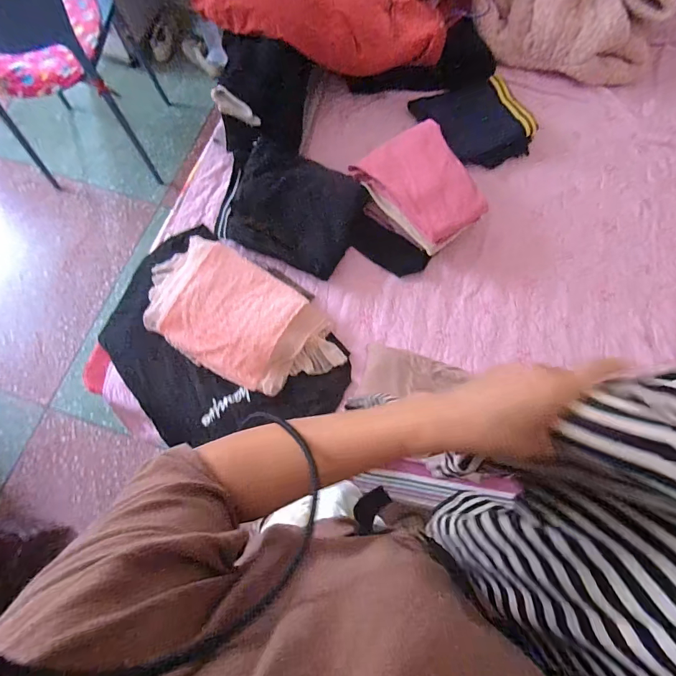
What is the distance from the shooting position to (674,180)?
106.6 cm

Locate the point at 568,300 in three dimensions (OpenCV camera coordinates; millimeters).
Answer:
(559, -90, 946)

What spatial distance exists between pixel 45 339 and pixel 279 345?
1039 mm

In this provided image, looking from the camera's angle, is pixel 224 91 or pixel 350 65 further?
pixel 350 65

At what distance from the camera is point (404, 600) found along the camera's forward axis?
0.698 feet

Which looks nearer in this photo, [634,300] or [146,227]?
[634,300]

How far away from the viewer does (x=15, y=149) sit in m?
1.685

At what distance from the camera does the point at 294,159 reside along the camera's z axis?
0.976 meters

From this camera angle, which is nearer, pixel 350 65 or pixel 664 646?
pixel 664 646

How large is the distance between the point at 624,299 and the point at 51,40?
1.697 m

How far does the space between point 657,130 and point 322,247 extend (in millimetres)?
1045

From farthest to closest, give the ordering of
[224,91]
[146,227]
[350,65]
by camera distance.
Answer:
[146,227]
[350,65]
[224,91]

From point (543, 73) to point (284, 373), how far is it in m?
1.152

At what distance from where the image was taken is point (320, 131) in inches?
43.20

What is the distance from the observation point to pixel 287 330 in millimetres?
848

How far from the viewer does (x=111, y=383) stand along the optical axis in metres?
0.864

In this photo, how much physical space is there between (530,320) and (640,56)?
94.5 centimetres

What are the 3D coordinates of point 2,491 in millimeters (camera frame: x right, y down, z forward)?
(-1034, 472, 1201)

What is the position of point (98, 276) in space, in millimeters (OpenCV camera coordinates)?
(-890, -230, 1448)

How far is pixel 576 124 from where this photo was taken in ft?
3.666

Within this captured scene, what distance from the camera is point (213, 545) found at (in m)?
0.221

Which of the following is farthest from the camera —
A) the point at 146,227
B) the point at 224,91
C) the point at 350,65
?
the point at 146,227

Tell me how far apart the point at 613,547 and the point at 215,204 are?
1003 mm
